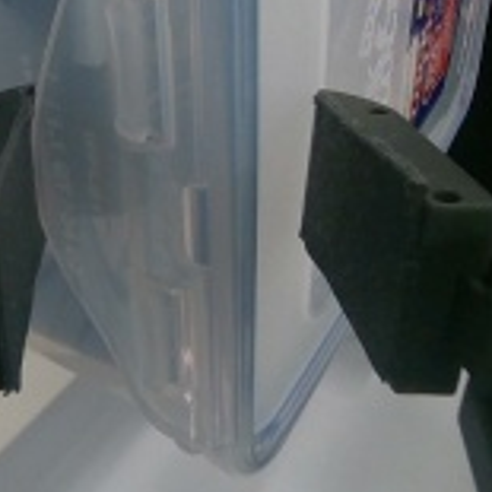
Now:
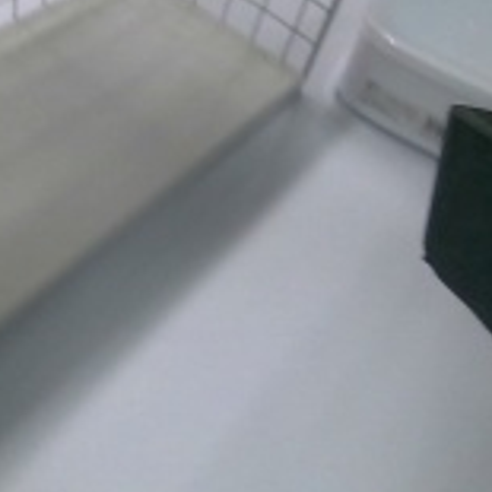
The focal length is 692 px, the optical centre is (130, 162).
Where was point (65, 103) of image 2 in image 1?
out of view
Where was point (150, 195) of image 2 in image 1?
[71, 376]
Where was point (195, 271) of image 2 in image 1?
[107, 455]
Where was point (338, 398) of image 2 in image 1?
out of view
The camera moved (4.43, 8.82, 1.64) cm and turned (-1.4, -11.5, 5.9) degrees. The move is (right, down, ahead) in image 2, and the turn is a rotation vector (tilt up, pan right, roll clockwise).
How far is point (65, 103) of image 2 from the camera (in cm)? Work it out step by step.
In image 1: out of view, so can't triangulate
Depth ~ 39.1 cm
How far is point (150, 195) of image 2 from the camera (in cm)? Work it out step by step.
In image 1: (71, 376)
Lens distortion: small
Corrected for the turn = (71, 376) rotated by (1.4, 11.5, -5.9) degrees = (232, 357)
Parallax in y = 357 - 195 = 162 px
Pixels from centre = 357 - 162 = 195 px
Depth = (focal length * move down - pixels from centre * move ahead) / parallax = (692 * 8.82 - 195 * 1.64) / 162 = (6103.44 - 319.8) / 162 = 5783.64 / 162 = 35.7 cm
